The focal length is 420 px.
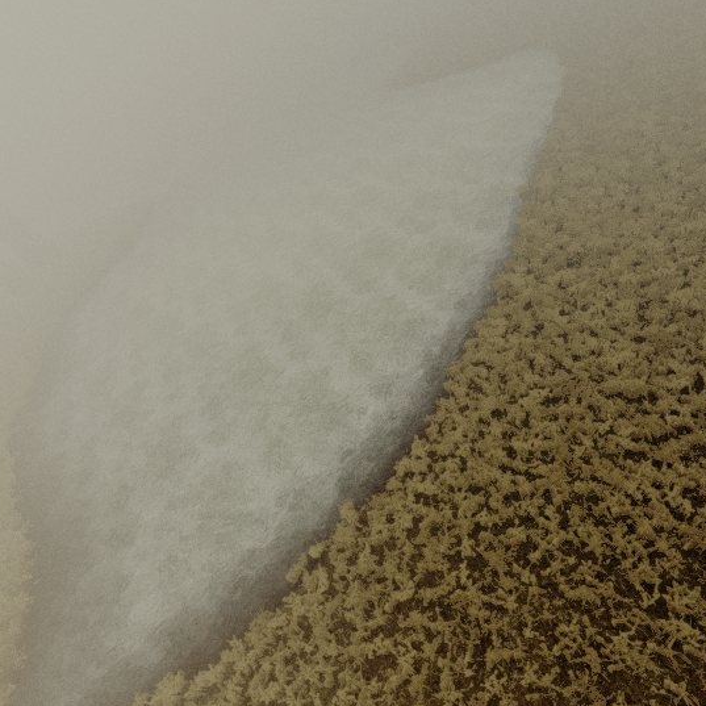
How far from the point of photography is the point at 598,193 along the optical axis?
18.8 metres

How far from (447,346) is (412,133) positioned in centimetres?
2749

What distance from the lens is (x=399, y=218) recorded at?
84.8 ft

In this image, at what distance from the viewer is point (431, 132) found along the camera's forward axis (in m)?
34.7

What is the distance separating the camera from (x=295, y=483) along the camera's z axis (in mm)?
14377

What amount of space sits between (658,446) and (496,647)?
6343mm

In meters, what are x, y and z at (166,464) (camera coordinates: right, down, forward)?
(-7.86, 4.68, 17.38)

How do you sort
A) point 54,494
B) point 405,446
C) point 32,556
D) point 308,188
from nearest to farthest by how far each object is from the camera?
1. point 405,446
2. point 32,556
3. point 54,494
4. point 308,188

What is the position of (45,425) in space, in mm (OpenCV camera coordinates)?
(-17495, 4091, 23221)

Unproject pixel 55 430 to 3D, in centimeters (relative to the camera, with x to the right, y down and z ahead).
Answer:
(-1630, 423, 2243)

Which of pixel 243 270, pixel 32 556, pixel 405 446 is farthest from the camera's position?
pixel 243 270

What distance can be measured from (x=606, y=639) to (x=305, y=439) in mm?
10146

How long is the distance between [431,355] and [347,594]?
8.69 m

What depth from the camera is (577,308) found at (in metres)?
15.1

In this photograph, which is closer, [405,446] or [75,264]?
[405,446]

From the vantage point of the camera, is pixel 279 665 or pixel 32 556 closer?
pixel 279 665

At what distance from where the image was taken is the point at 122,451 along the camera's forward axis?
1904cm

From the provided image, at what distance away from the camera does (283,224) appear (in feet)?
107

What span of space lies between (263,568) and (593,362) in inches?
465
